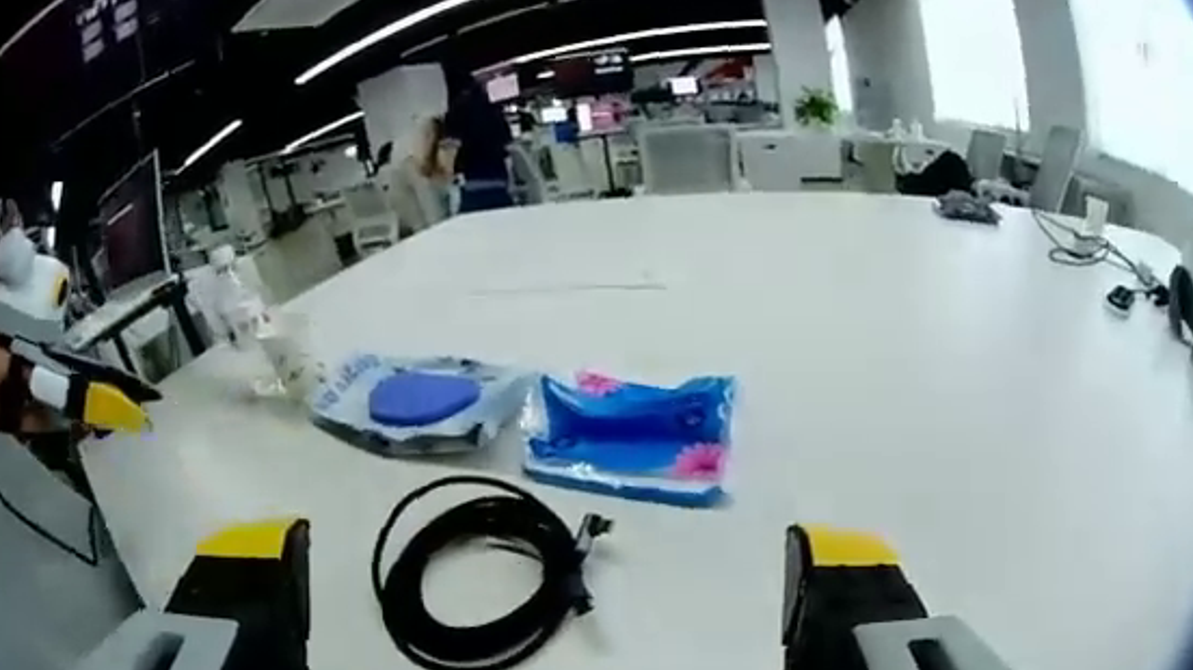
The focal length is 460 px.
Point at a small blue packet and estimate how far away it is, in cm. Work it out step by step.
Position in the image: (636, 433)
Endpoints: (525, 438), (729, 442)
Apparent size = √((729 - 525)² + (442 - 438)²) = 204 px
Physical size ≈ 13.0 cm
Depth = focal length · physical size / apparent size = 460 · 13.0 / 204 = 29.3 cm
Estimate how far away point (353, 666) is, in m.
0.167
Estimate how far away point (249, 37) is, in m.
3.064
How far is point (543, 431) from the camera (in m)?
0.298
